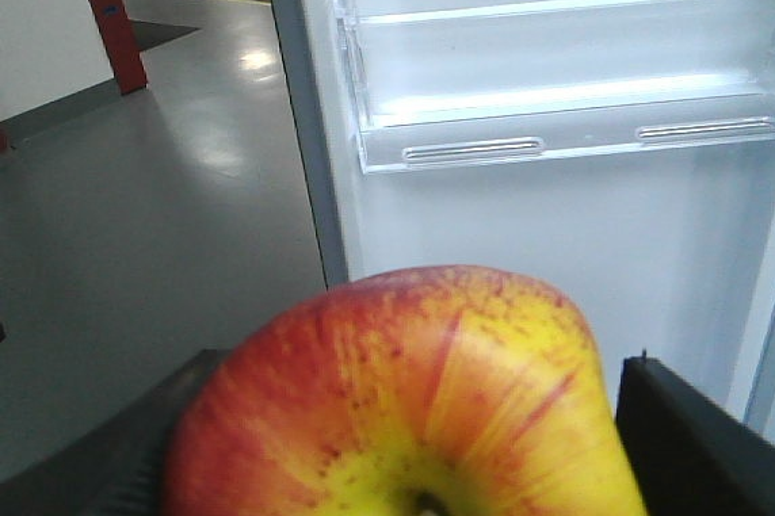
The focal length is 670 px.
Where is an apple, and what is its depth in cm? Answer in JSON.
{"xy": [413, 424], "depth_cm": 8.1}
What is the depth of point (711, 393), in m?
0.603
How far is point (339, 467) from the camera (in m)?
0.081
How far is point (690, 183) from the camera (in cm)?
50.0
